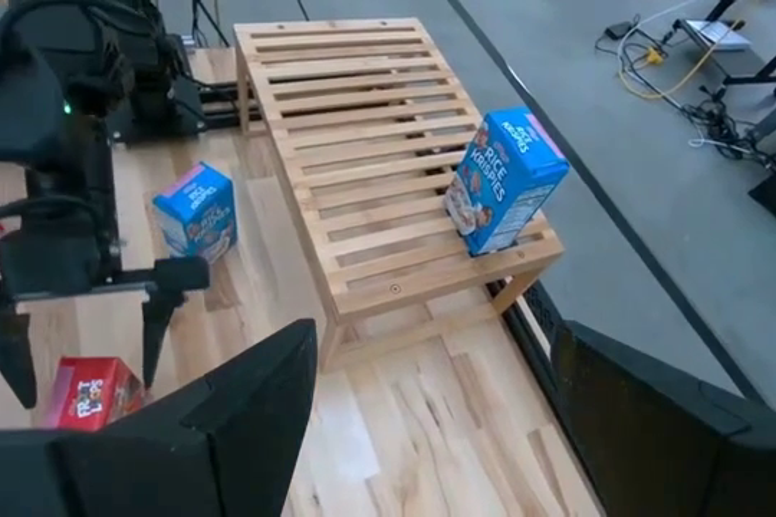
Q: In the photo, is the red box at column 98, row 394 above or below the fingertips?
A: The red box at column 98, row 394 appears below the fingertips in the photo.
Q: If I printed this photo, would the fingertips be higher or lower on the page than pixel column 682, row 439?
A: In the photo, the fingertips appear higher than pixel column 682, row 439.
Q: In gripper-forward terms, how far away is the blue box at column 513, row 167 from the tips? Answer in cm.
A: 28.7cm.
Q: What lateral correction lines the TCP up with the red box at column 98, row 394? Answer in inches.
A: Maybe 9.7in left.
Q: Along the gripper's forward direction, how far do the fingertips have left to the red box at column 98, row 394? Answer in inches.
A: Approximately 8.2in.
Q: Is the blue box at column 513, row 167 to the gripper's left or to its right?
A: Right!
